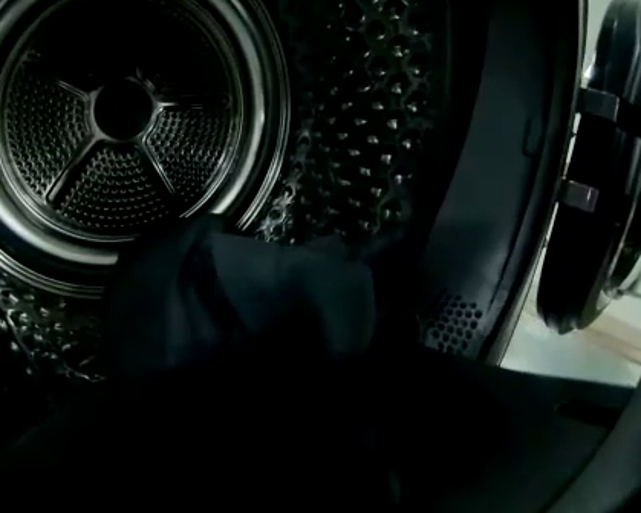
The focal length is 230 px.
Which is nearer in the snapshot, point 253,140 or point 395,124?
point 395,124

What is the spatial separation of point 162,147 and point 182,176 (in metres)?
0.061

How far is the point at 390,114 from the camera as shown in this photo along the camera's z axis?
26.9 centimetres

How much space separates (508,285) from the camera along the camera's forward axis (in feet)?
0.413

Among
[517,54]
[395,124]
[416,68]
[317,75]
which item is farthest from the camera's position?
[317,75]

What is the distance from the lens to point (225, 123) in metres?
0.365

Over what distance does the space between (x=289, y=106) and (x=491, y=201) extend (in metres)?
0.411

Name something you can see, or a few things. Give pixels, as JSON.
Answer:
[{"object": "steel drum", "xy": [113, 115]}, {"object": "dark garment", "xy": [242, 299]}]

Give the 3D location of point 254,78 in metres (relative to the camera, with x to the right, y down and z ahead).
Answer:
(-0.123, -0.315, 0.335)

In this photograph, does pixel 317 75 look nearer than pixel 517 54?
No

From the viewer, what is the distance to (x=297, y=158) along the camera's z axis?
42.3cm

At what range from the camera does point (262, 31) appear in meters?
0.286

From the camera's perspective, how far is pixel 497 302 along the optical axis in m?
0.128

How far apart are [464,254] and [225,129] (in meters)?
0.425

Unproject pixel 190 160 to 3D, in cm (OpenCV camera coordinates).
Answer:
(-23.1, -16.4, 35.4)

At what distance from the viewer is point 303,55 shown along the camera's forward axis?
1.036 ft

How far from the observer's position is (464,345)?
139 mm

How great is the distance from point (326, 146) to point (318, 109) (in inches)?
2.84
